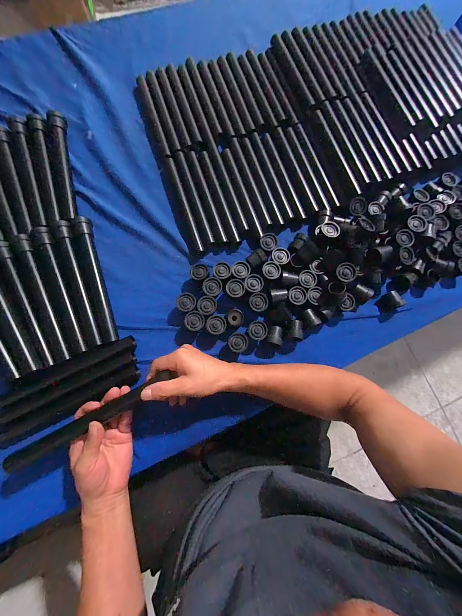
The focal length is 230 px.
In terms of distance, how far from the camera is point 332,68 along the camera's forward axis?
0.528 m

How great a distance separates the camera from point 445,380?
3.731 feet

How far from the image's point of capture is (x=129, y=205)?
468 millimetres

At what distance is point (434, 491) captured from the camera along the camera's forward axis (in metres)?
0.200

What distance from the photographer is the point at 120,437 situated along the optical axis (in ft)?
1.186

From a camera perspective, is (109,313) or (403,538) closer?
(403,538)

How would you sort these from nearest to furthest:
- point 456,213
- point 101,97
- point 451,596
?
point 451,596
point 456,213
point 101,97

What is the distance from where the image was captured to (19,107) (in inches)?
18.82

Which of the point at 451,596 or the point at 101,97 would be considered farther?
the point at 101,97

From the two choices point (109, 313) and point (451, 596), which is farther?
point (109, 313)

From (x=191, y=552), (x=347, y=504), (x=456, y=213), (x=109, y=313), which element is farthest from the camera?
(x=456, y=213)

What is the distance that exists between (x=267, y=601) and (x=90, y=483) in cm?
25.5

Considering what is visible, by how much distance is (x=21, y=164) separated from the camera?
0.451 m

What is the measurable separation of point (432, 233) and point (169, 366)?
53.7cm

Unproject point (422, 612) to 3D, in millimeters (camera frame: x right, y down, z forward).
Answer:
(127, 202, 152)

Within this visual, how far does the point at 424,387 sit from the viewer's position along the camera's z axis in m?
1.124

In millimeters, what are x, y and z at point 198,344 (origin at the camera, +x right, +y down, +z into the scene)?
(-62, 68, 428)

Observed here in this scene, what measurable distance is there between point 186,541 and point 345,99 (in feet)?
2.908

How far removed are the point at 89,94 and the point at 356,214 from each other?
2.126 ft

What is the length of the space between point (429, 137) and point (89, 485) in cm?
89.1

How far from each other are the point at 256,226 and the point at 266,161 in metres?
0.158

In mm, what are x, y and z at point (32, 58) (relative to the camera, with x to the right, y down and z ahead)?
(-444, -561, 513)

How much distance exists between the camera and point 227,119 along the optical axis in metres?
0.510
